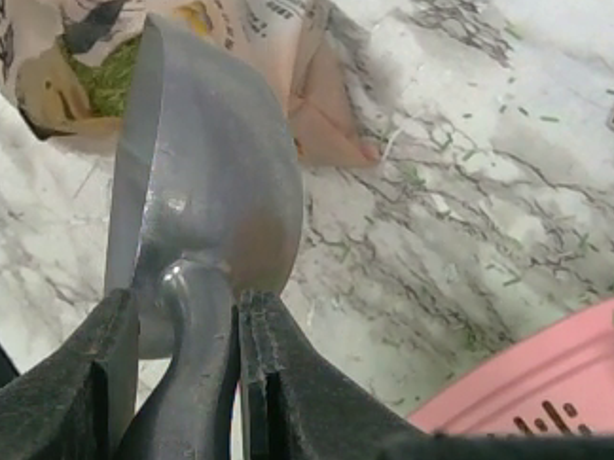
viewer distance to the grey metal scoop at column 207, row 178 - 0.154 metres.
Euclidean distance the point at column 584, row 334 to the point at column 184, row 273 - 0.217 metres.
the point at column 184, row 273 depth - 0.147 metres.
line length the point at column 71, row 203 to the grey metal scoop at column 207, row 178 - 0.386 metres.
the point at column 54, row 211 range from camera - 0.516 metres.
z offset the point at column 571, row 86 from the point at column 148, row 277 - 0.256 metres.
